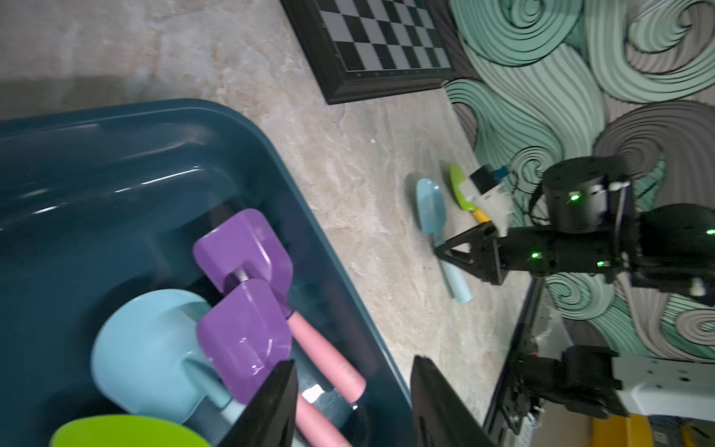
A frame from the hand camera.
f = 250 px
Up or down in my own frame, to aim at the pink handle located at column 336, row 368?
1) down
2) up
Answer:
1)
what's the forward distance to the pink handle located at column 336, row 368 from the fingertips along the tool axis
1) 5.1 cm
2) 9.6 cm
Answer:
2)
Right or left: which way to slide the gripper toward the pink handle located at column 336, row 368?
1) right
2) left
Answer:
2)
